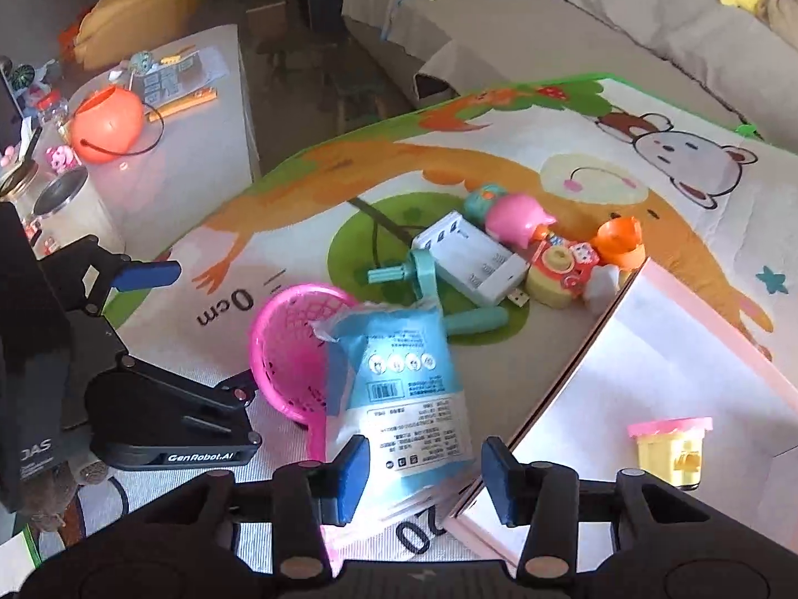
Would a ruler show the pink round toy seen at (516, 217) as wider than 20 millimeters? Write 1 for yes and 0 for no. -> 1
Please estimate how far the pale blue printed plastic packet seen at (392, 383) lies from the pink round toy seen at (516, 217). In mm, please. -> 168 millimeters
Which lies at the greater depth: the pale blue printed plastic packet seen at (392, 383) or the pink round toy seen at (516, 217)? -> the pink round toy
